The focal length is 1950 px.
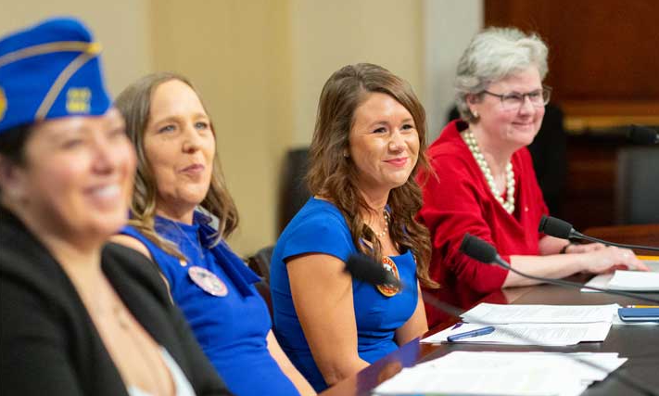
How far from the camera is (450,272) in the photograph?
18.9ft

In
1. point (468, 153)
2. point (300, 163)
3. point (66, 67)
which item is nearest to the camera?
point (66, 67)

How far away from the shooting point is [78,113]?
2.21 metres

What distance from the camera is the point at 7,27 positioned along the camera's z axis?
20.8 feet

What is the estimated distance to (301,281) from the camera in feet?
14.2

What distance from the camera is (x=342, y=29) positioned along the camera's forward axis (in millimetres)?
10610

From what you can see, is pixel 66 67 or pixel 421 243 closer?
pixel 66 67

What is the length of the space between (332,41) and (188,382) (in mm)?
7963

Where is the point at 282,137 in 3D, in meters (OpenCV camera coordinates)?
(-0.25, -0.32, 10.50)

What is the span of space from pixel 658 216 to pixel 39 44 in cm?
584

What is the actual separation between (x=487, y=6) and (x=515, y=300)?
6.16m

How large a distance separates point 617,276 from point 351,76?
1.07m

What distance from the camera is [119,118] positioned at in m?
2.31

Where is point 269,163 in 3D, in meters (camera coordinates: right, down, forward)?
(-0.32, -0.18, 10.23)

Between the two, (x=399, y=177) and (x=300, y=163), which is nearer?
(x=399, y=177)

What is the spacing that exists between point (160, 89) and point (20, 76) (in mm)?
1448

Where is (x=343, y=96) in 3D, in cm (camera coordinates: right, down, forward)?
(3, -25, 476)

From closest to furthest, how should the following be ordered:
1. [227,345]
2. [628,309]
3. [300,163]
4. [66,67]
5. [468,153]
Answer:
[66,67] < [227,345] < [628,309] < [468,153] < [300,163]

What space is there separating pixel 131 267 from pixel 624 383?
35.4 inches

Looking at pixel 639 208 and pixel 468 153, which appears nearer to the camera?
pixel 468 153

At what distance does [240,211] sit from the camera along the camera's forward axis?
375 inches

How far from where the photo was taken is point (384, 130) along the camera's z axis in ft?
15.6

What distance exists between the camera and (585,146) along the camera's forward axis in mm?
10649
